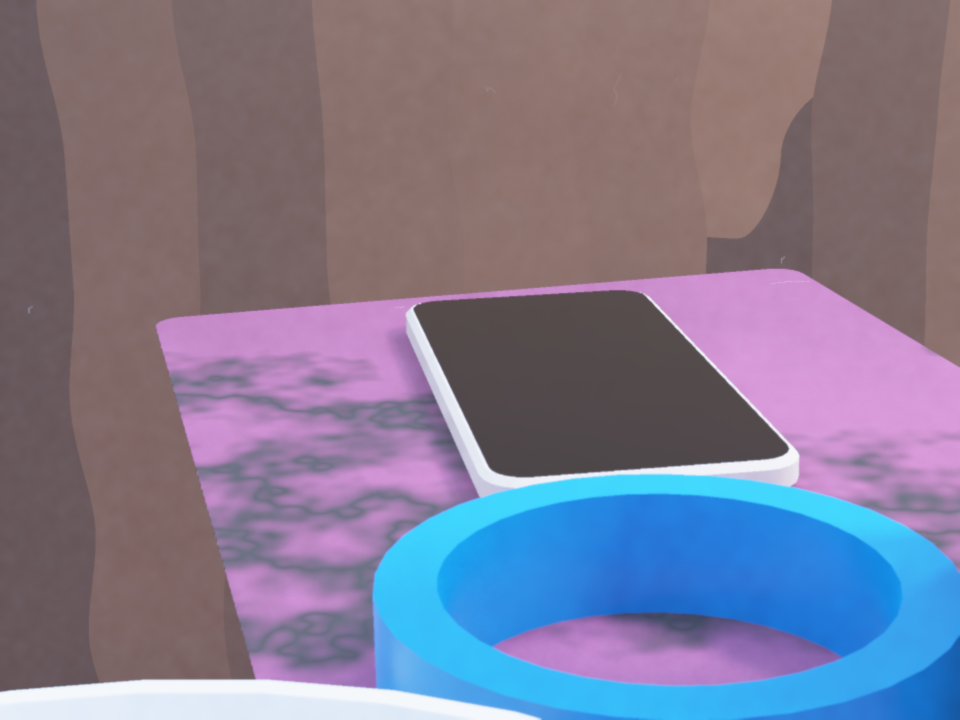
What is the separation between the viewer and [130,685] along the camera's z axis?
214 millimetres

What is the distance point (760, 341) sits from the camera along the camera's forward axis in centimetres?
51.3

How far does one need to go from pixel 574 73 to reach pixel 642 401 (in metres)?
0.25

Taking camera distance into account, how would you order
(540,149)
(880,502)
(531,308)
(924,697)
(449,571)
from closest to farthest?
(924,697) < (449,571) < (880,502) < (531,308) < (540,149)

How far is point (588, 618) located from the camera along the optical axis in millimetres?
345

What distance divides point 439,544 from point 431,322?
0.635 feet

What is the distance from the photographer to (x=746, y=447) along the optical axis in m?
0.41

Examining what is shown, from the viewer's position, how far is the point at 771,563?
0.34 metres

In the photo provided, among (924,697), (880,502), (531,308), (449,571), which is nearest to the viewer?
(924,697)

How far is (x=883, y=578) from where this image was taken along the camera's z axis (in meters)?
0.31

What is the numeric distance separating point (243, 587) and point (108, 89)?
0.32 meters

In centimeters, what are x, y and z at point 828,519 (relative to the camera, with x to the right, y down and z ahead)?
(6.2, 2.8, 32.6)

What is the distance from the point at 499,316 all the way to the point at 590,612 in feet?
0.58

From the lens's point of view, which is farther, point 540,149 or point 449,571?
point 540,149

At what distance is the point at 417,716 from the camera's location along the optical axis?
0.681 ft

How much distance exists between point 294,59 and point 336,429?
0.755 feet

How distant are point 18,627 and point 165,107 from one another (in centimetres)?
20.2

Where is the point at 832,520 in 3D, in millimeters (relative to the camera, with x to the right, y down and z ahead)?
(62, 28, 326)

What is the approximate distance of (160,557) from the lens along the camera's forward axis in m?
0.69

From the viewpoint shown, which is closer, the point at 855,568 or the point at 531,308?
the point at 855,568

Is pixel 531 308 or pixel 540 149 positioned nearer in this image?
pixel 531 308

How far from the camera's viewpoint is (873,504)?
1.301 ft

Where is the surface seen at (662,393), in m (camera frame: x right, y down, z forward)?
(0.044, 0.008, 0.445)
